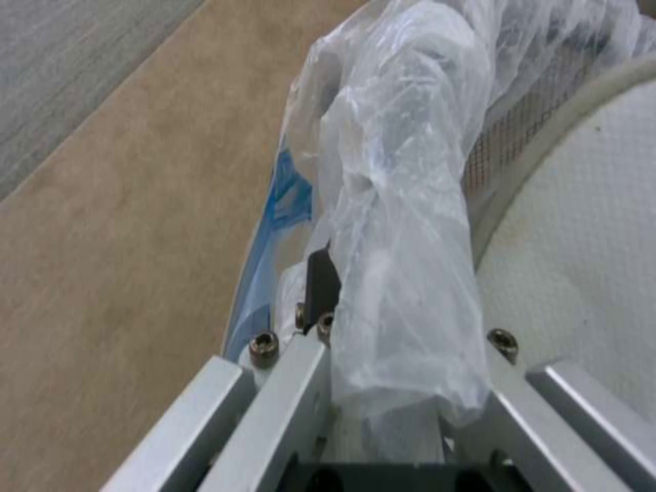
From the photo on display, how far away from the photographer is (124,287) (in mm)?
504

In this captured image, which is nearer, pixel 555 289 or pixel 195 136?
pixel 555 289

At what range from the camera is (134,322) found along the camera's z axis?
18.99 inches

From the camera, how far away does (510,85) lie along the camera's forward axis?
5.92 inches

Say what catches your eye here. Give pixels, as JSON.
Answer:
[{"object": "bag", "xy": [396, 225]}]

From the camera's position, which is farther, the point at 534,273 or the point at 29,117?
the point at 29,117

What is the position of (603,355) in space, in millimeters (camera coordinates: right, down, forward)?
(115, 35, 139)

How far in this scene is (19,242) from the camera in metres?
0.517

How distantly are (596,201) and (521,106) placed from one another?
0.147 ft

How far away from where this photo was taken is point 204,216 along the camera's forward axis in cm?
58.5

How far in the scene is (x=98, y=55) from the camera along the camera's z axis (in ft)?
2.495

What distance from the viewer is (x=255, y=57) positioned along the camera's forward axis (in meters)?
0.829

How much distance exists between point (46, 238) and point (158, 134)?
23.5 centimetres

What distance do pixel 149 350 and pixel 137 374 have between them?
0.028 m

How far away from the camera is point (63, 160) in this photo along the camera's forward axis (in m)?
0.602

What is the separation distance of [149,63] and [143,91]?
83 mm

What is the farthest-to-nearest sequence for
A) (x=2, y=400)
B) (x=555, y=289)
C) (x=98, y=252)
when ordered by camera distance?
(x=98, y=252), (x=2, y=400), (x=555, y=289)

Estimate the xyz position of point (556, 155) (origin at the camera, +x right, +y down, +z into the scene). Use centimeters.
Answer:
(10.1, -3.0, 14.9)
